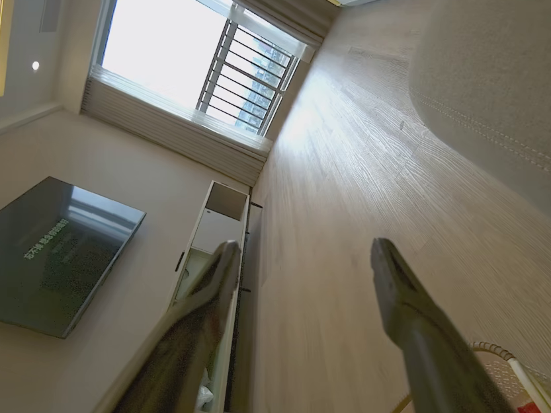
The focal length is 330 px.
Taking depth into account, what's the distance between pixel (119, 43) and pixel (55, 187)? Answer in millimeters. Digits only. 1808
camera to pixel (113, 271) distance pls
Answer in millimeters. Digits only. 2076
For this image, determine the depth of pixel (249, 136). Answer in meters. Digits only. 3.686
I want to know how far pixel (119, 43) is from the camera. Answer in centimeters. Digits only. 335.7
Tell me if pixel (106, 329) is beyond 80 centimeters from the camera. Yes.
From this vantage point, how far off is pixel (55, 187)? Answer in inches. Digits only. 93.3
